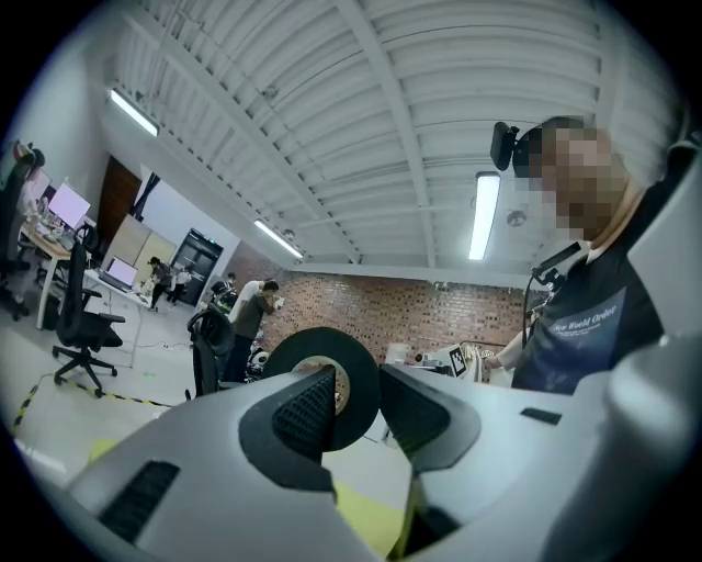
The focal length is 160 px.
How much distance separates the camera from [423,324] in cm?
247.3

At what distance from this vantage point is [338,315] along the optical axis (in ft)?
10.62

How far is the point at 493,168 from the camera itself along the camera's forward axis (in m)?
1.17

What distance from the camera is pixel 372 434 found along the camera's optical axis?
174.4cm

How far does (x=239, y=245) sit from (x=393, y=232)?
29.256ft

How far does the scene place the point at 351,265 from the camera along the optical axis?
11.878ft

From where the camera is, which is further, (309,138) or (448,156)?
(309,138)

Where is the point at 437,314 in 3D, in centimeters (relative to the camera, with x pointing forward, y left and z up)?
(244.6, -126.2, -51.7)

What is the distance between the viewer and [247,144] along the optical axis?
158.6 centimetres

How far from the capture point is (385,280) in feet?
10.26

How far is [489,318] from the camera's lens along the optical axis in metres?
2.05

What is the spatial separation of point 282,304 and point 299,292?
62.6cm

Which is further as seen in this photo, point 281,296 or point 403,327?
point 281,296

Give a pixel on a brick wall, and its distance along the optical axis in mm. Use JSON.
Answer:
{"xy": [440, 319], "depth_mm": 2386}

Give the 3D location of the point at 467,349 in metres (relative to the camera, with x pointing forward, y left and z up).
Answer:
(1.625, -1.273, -0.781)

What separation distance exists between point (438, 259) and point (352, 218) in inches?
65.55

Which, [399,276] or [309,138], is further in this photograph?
[399,276]

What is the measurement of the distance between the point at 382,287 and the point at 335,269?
1258 mm

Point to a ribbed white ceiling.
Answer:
(363, 99)
